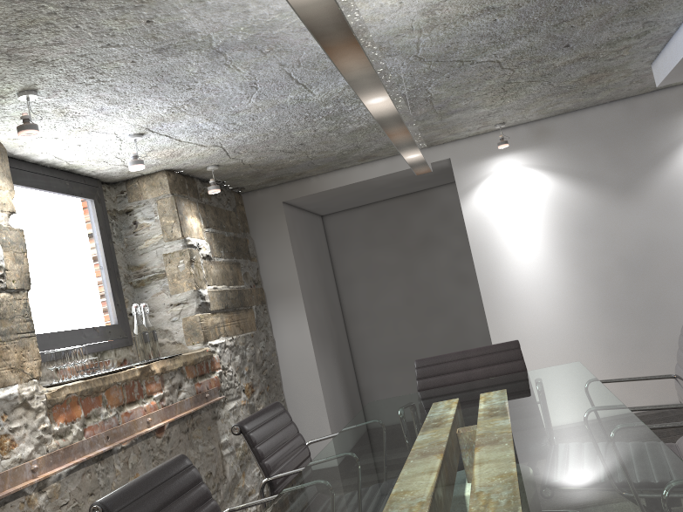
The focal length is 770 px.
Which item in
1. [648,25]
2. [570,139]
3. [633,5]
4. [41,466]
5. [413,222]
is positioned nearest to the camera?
[41,466]

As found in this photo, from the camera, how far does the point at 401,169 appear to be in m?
5.67

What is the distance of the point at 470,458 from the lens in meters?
1.87

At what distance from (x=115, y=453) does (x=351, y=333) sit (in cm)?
400

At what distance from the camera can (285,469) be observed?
2.64 m

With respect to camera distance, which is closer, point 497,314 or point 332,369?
point 497,314

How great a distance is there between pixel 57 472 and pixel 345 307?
4.53 metres

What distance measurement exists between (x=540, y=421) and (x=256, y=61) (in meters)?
1.77

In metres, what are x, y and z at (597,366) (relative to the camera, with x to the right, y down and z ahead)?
(1.78, 0.77, 5.37)

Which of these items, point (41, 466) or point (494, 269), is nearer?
point (41, 466)

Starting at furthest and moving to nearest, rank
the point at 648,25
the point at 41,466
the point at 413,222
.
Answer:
the point at 413,222 → the point at 648,25 → the point at 41,466

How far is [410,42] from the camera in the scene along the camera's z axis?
3210 millimetres

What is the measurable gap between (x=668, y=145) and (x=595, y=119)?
1.72 ft

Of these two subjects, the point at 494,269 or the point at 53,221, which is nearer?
the point at 53,221

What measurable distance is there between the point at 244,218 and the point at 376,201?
5.50 ft

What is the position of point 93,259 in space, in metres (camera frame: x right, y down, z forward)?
(-1.35, 0.02, 4.24)

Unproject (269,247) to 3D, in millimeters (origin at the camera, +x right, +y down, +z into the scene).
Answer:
(-539, -66, 5842)

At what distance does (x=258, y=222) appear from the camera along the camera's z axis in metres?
5.86

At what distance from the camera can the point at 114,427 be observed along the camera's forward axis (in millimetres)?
3222

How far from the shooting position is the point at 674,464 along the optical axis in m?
1.45

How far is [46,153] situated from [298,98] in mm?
1231

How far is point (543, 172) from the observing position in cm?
547

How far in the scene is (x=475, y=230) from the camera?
5.55m
